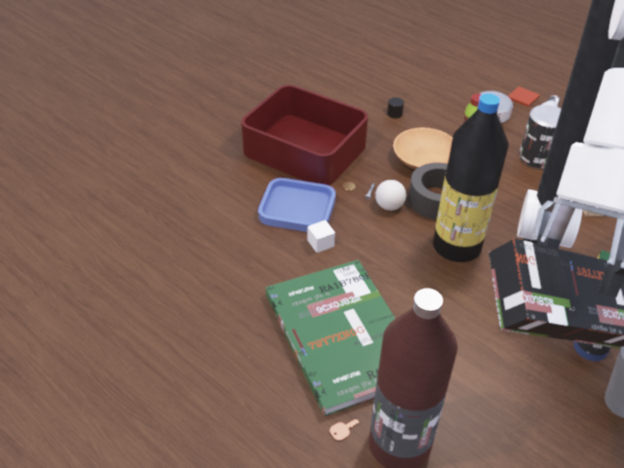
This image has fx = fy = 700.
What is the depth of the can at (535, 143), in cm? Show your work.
Real span ≈ 12.5 cm
Opposite edges: (529, 166), (547, 105)
Span in pixels = √((547 − 529)² + (166 − 105)²) = 64 px
Distance from the camera = focal length × real span ÷ span in pixels = 700 × 12.5 ÷ 64 = 136.7 cm
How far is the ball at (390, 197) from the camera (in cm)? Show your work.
Real span ≈ 5.4 cm
Opposite edges: (390, 180), (390, 210)
Span in pixels = 210 − 180 = 30 px
Distance from the camera = focal length × real span ÷ span in pixels = 700 × 5.4 ÷ 30 = 126.0 cm
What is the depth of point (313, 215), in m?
1.321
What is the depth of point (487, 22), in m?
1.874
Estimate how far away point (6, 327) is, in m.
1.129
